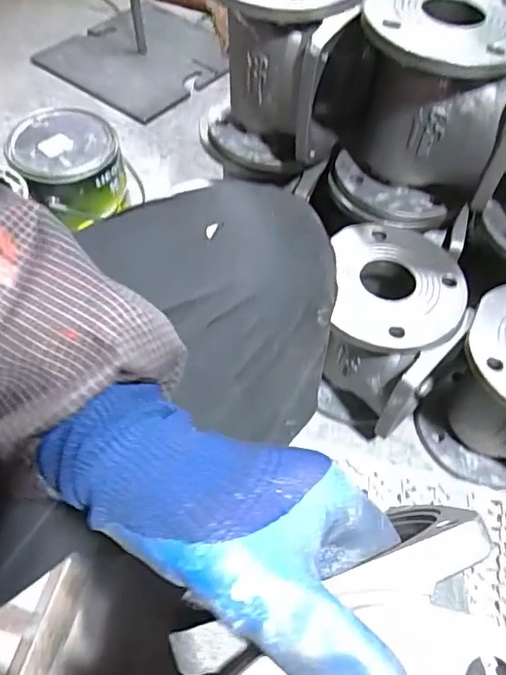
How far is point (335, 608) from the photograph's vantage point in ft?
0.570

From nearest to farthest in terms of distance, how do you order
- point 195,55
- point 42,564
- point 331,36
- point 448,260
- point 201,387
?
point 201,387, point 42,564, point 331,36, point 448,260, point 195,55

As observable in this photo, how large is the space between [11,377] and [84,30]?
1.277 m

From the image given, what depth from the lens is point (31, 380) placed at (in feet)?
0.688

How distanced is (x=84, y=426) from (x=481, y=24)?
1.742ft

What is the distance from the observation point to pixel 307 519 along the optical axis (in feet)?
0.611

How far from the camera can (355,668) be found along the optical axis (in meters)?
0.168

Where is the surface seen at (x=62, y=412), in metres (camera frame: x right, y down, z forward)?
(-0.067, 0.027, 0.187)

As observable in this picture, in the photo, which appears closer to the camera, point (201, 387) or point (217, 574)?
point (217, 574)

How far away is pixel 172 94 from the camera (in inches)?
42.42

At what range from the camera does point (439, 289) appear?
0.595m

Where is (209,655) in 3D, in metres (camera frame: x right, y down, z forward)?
(-0.017, 0.124, 0.199)

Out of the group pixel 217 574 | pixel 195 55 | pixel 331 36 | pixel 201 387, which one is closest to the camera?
pixel 217 574

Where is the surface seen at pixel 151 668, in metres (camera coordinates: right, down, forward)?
(-0.109, 0.358, 0.554)

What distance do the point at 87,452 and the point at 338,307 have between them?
0.425m

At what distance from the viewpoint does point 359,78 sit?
674 millimetres

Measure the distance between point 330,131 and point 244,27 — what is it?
0.535 ft

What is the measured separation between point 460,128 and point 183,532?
531 mm

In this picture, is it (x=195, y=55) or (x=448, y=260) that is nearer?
(x=448, y=260)

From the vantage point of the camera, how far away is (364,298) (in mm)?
596

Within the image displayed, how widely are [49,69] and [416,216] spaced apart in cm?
87.7

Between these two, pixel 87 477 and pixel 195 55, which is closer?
pixel 87 477

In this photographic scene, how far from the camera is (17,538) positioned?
27.4cm
